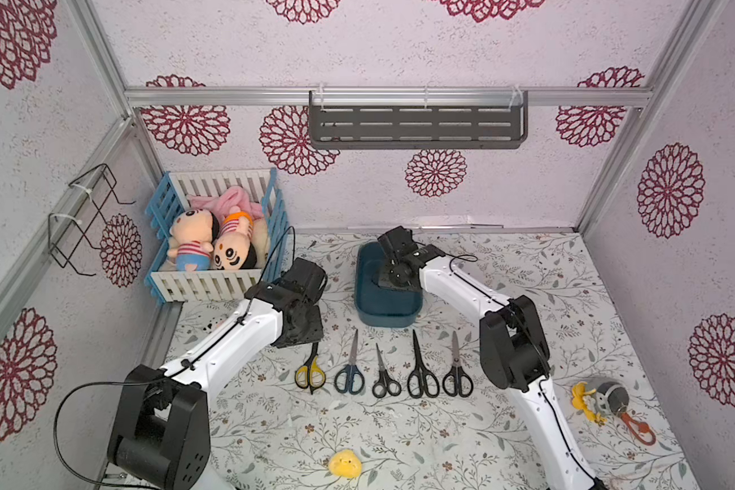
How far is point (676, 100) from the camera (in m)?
0.92
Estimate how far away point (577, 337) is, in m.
1.02
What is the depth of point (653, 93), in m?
0.94
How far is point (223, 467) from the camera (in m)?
0.82
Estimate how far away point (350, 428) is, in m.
0.88
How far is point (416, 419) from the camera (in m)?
0.89
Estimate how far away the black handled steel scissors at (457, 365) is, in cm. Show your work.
True span ~ 13.9 cm
Opposite edges: (457, 336), (457, 394)
Span in pixels = 394 - 336 = 58 px
Focal length ~ 420 px
Depth = focal length * true span / span in pixels = 420 * 13.9 / 58 = 100.7 cm
